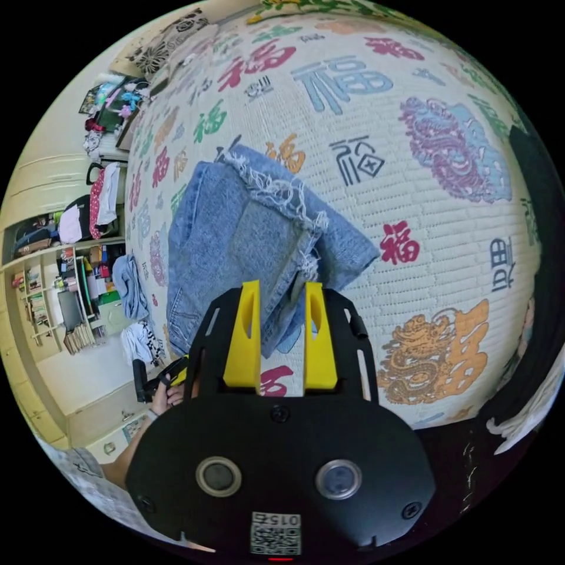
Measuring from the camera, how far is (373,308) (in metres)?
0.159

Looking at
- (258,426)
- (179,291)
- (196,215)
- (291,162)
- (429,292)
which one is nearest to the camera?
(258,426)

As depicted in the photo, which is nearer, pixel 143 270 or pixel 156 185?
pixel 156 185

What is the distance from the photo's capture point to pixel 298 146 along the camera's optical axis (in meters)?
0.151

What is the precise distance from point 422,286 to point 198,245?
0.910ft

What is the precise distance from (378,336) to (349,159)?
0.192 meters

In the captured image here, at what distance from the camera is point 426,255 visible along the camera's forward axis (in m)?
0.124

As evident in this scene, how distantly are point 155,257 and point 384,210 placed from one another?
48.6 cm

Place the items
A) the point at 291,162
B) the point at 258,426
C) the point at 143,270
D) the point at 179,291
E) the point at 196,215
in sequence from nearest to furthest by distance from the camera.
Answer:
the point at 258,426 < the point at 291,162 < the point at 196,215 < the point at 179,291 < the point at 143,270

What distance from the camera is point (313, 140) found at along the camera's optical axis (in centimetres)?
14.2

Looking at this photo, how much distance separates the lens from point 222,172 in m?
0.175

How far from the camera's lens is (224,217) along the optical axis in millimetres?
189

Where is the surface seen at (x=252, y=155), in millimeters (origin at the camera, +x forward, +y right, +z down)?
(162, -39, -157)

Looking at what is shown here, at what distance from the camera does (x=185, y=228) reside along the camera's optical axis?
0.215 meters

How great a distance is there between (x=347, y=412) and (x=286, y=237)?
0.146 metres

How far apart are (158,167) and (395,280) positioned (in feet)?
1.877

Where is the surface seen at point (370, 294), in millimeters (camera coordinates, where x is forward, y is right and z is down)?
(158, 89, 8)

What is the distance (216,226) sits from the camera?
7.71 inches

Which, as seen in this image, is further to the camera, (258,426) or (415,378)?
(415,378)

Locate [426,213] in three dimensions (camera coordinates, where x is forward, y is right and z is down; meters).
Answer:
(0.115, 0.136, -0.069)

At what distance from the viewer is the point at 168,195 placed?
0.284 m

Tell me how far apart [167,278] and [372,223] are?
0.415 m

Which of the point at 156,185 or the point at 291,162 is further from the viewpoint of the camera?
the point at 156,185
